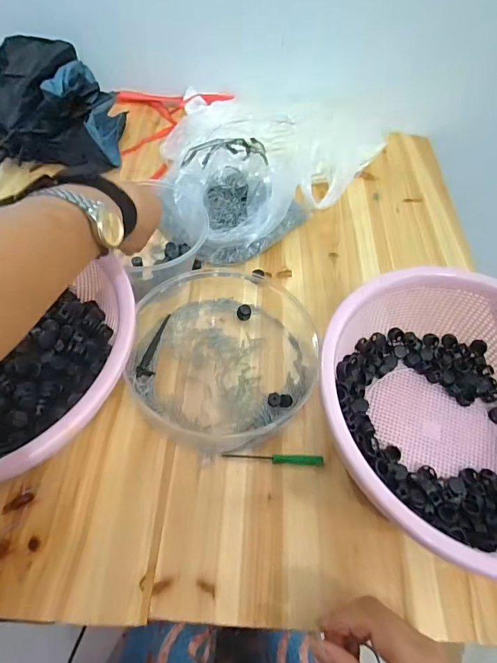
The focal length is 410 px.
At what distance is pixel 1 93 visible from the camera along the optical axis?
59.6 cm

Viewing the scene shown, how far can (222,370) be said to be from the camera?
1.478 ft

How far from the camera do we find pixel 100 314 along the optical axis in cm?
44.6

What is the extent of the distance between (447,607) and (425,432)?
155 mm

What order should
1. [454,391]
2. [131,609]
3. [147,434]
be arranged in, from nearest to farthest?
[131,609]
[147,434]
[454,391]

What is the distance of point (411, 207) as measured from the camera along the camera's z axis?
2.135 ft

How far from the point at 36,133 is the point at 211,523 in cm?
60.1

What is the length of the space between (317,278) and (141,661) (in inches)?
20.55

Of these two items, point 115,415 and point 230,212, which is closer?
point 115,415

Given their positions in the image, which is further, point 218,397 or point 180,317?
point 180,317

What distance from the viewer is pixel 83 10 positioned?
1.151m

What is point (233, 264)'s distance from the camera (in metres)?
0.533

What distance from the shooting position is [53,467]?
386 mm

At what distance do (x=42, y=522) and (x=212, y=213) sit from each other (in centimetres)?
43.2

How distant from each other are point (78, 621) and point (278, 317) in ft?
1.147

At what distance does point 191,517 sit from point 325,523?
0.124 metres

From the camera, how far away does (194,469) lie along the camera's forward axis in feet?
1.291

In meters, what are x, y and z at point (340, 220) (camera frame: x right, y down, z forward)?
(0.141, -0.169, 0.620)

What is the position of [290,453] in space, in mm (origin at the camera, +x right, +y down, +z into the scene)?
(43, 123, 411)

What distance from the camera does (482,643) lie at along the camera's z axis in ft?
1.103

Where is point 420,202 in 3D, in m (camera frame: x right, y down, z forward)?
(0.278, -0.209, 0.658)

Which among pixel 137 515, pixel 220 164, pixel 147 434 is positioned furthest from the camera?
pixel 220 164
